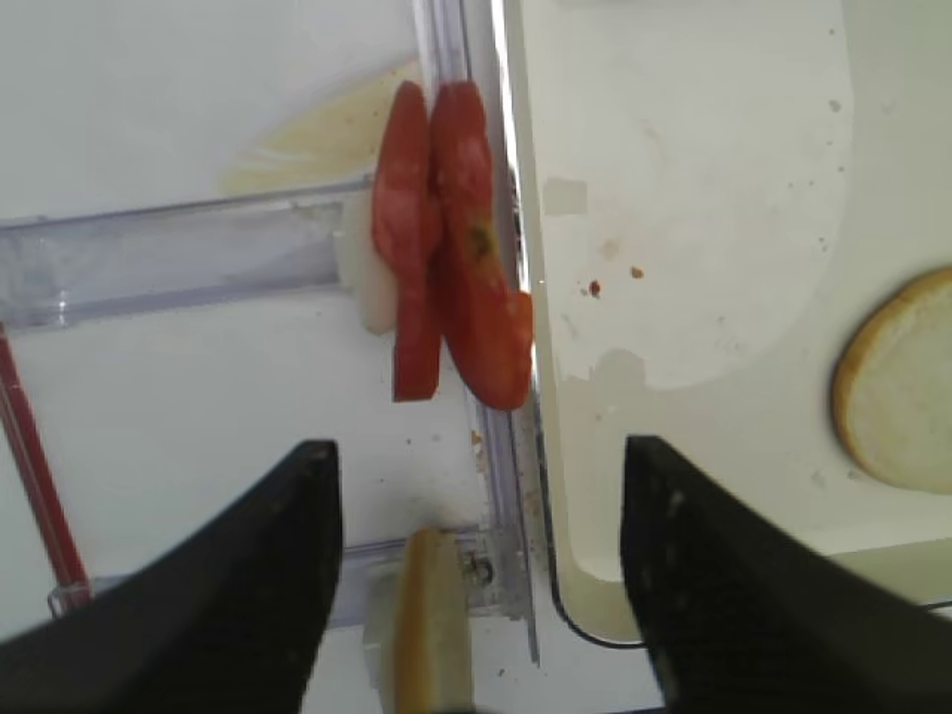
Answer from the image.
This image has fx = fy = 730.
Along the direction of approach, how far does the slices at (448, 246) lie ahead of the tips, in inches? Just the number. 3.6
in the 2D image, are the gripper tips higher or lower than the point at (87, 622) higher
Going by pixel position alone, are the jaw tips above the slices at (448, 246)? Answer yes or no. no
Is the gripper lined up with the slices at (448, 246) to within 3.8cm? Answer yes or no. yes
